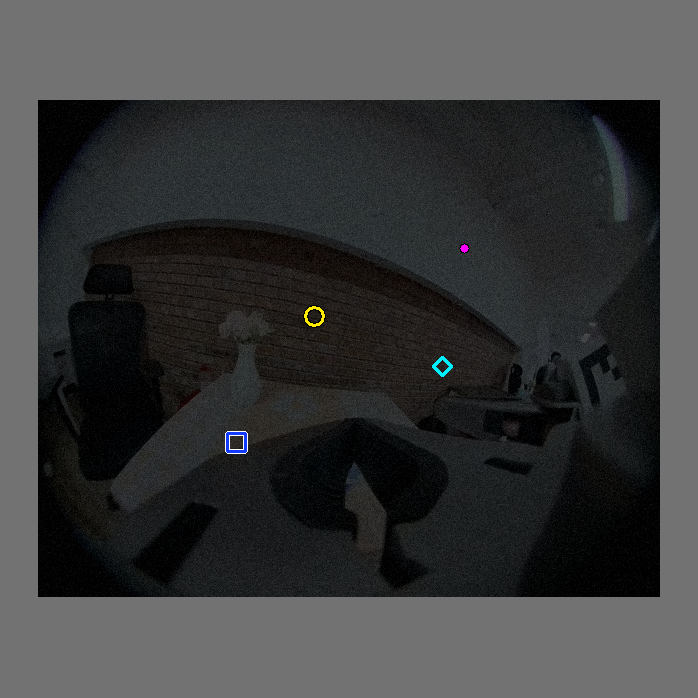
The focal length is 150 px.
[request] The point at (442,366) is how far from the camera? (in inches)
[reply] 43.9
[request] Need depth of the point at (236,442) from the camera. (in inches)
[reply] 10.4
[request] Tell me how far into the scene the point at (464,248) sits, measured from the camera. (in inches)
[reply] 30.1
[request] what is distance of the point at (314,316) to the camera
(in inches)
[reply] 29.6
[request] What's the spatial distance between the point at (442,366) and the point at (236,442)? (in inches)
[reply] 53.3
